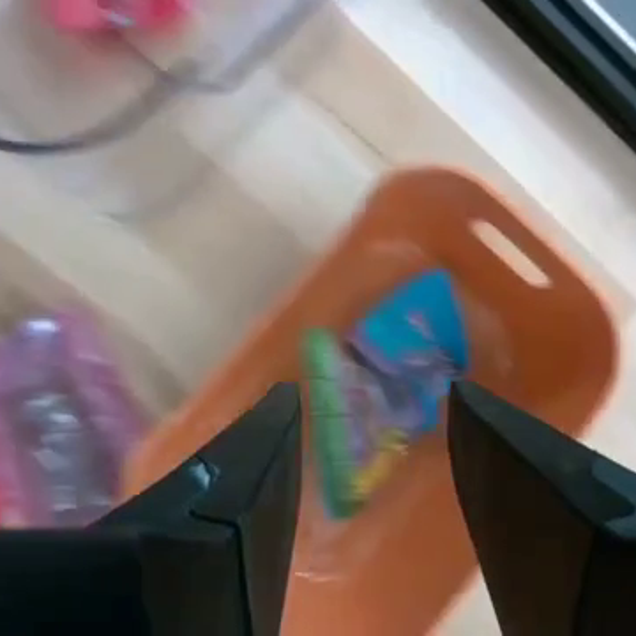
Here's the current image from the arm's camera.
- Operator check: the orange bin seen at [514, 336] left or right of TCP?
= right
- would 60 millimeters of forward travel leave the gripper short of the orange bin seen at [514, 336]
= yes
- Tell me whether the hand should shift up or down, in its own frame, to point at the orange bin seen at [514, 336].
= down
